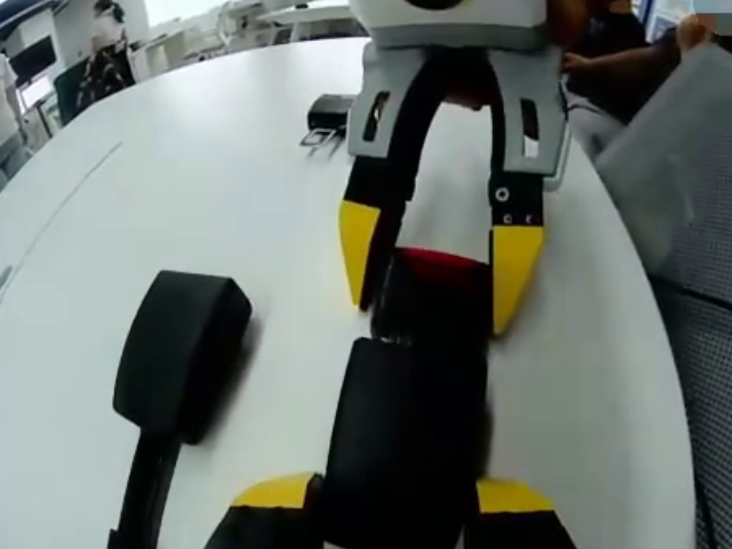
Could you estimate how far the point at (x=352, y=408) is from the camera?
[A] 18.3 inches
[B] 4.1 inches
[C] 38.8 inches
[D] 8.6 inches
[B] 4.1 inches
Could you estimate how far the point at (x=597, y=515) is from the camera?
[A] 2.4 inches
[B] 5.6 inches
[C] 3.6 inches
[C] 3.6 inches
Could you estimate how far the point at (x=515, y=463) is from the camera?
[A] 2.7 inches
[B] 1.6 inches
[C] 4.5 inches
[C] 4.5 inches
